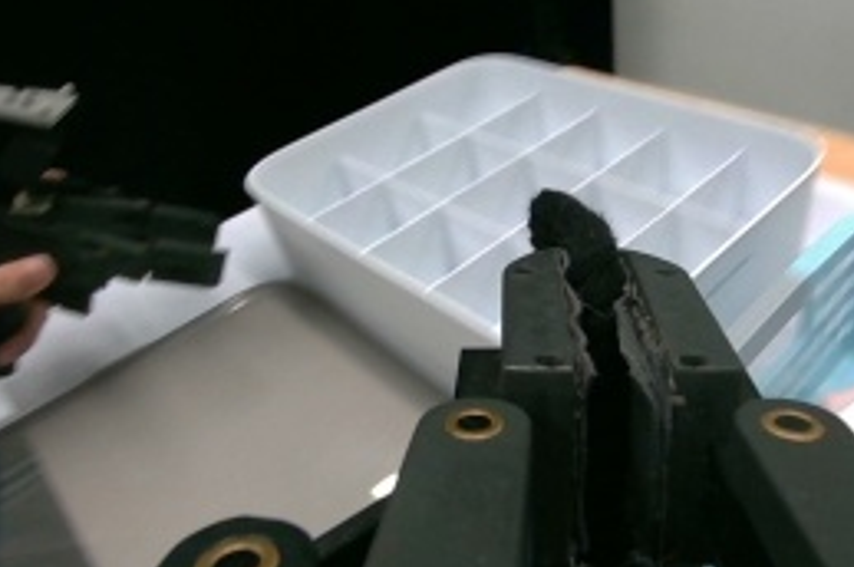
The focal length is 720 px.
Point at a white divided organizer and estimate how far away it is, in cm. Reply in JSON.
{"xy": [394, 196], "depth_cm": 49.0}
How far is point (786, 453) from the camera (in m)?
0.07
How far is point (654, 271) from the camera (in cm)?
10.4
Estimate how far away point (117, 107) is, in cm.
102.3
